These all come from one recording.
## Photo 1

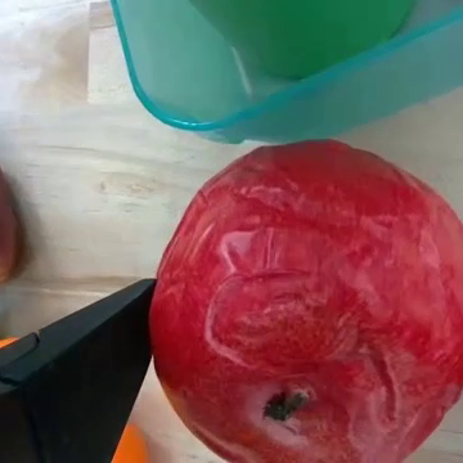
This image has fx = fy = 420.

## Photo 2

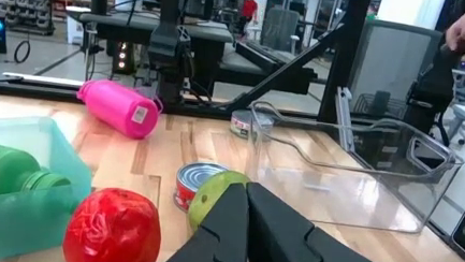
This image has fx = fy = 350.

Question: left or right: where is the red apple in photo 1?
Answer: Right.

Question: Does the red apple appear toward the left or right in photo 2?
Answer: Left.

